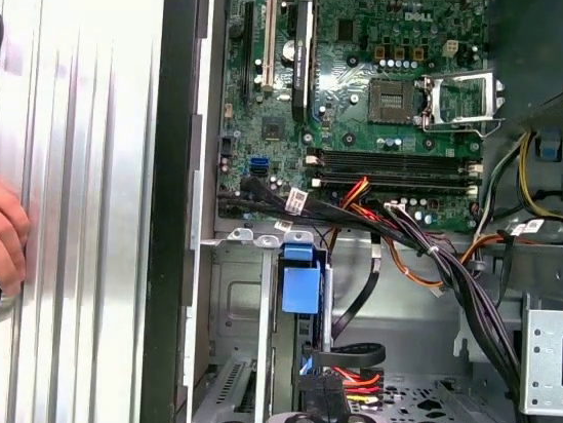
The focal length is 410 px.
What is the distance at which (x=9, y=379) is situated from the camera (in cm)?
39.6

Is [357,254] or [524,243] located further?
[357,254]

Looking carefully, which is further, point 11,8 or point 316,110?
point 11,8

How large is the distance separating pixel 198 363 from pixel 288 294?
0.429 ft

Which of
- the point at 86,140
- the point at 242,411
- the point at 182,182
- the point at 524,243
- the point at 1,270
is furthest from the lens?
the point at 86,140

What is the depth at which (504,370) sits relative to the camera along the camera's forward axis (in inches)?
9.96

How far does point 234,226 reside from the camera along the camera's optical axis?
1.275 ft

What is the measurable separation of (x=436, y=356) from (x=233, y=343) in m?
0.197

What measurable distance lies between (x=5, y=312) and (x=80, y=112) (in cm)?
20.8

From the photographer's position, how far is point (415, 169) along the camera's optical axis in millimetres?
372

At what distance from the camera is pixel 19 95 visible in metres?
0.414

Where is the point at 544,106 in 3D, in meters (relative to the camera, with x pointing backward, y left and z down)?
(-0.299, -0.197, -0.079)

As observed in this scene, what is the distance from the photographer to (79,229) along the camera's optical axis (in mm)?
404

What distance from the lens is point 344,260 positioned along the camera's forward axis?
0.391 meters

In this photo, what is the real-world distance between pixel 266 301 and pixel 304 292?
0.076 feet

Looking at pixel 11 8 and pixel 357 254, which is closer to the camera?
pixel 357 254

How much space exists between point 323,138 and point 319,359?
0.217 m

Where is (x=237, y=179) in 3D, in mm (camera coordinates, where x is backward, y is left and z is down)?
(-381, 41, -30)

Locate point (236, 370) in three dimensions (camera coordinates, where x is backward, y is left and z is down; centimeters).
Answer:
(-34.9, 3.9, 13.8)

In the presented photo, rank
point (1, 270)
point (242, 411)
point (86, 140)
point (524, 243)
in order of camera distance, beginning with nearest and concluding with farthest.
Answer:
point (242, 411) → point (524, 243) → point (1, 270) → point (86, 140)

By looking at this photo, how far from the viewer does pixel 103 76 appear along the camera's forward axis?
41.4 centimetres

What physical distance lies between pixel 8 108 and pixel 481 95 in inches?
17.99

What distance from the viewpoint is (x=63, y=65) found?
1.362 ft
